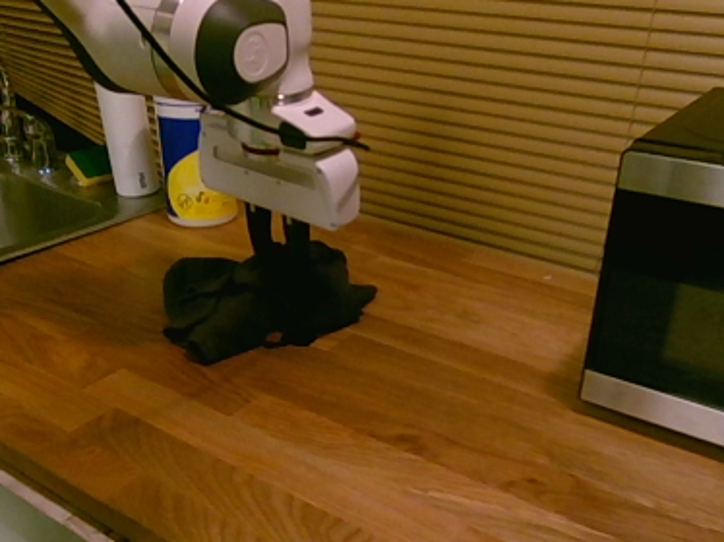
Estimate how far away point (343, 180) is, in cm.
71.8
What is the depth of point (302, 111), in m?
0.71
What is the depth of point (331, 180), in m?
0.71
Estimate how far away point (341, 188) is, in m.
0.72
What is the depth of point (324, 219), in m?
0.74
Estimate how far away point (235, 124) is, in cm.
72.7
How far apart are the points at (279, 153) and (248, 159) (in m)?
0.05
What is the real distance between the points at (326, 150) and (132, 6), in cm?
19.7
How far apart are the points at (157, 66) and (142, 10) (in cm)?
4.4
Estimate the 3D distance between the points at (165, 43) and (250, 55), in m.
0.07
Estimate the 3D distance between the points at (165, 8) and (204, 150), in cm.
21.6
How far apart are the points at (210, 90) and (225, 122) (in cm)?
17.9
